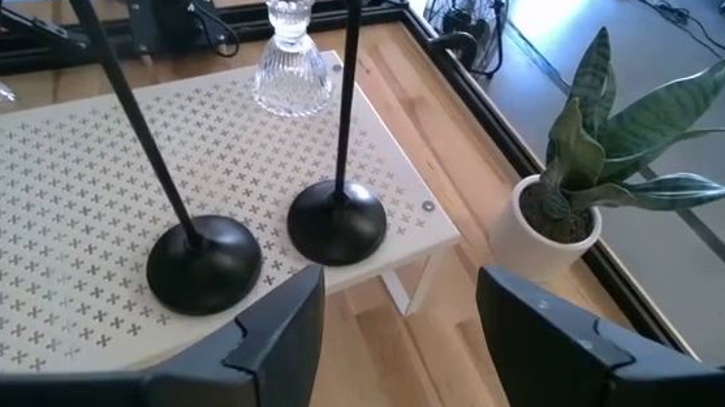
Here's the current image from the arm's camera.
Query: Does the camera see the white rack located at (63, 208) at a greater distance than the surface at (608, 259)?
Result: No
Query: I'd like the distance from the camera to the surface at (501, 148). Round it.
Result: 59 cm
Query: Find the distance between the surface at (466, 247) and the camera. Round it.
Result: 48 cm
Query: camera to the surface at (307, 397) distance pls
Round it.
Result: 9 cm
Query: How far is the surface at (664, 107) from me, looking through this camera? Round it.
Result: 36 cm
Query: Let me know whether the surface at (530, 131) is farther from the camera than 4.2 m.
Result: No
